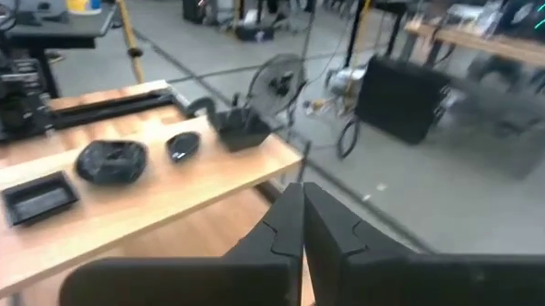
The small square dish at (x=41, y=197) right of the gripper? No.
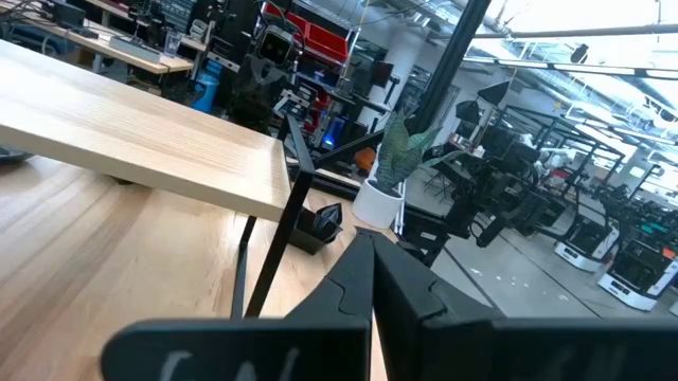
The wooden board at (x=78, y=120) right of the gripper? No.
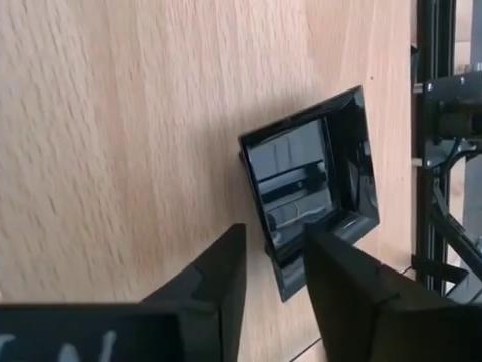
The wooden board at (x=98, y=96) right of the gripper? No.
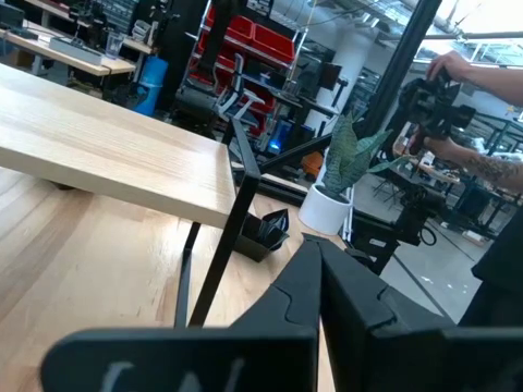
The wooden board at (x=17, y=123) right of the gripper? No.
